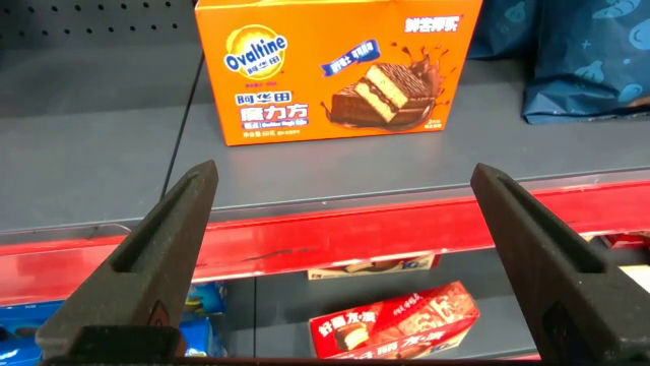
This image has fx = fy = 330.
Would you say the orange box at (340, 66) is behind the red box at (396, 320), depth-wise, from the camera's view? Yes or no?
no

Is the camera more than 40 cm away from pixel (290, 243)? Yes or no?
no

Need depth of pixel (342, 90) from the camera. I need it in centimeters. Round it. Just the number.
24

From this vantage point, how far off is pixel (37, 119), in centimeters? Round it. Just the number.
29

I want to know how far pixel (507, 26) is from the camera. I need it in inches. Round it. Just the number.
14

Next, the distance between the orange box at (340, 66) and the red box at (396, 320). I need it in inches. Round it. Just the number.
15

